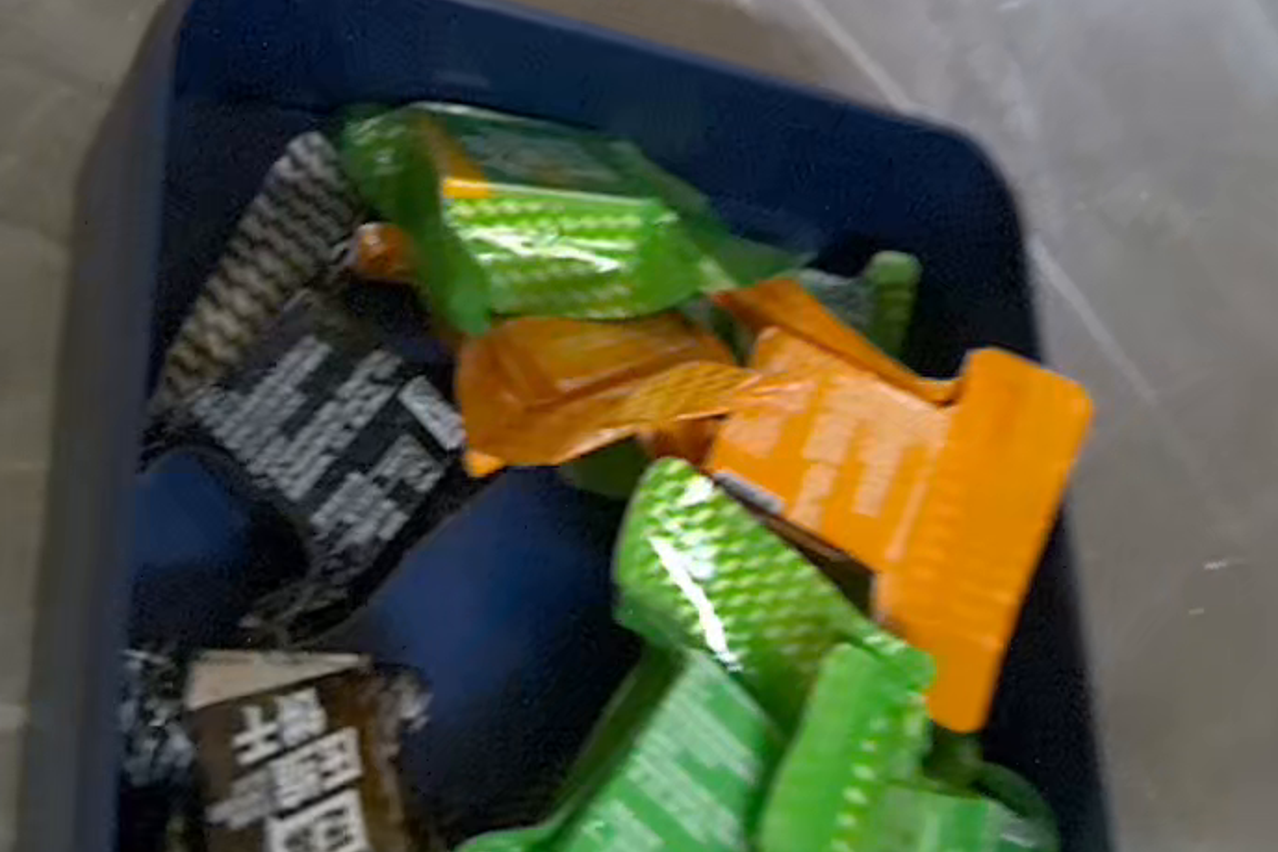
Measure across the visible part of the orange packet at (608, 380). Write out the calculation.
Physical size ≈ 5.3 cm
Edges: (459, 402), (733, 362)
Size in the image = √((733 - 459)² + (402 - 362)²) = 277 px
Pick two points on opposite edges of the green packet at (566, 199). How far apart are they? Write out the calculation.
Physical size ≈ 3.6 cm
Edges: (559, 126), (579, 316)
Size in the image = √((579 - 559)² + (316 - 126)²) = 191 px
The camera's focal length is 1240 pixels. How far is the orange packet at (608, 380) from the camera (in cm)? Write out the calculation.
Depth = focal length · physical size / size in the image = 1240 · 5.3 / 277 = 23.7 cm
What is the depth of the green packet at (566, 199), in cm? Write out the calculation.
Depth = focal length · physical size / size in the image = 1240 · 3.6 / 191 = 23.4 cm
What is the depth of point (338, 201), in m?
0.226
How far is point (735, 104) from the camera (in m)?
0.248
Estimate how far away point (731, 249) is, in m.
0.267
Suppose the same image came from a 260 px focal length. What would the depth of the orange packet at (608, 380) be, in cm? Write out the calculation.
Depth = focal length · physical size / size in the image = 260 · 5.3 / 277 = 5.0 cm
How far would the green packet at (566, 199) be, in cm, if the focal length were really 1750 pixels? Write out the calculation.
Depth = focal length · physical size / size in the image = 1750 · 3.6 / 191 = 33.0 cm
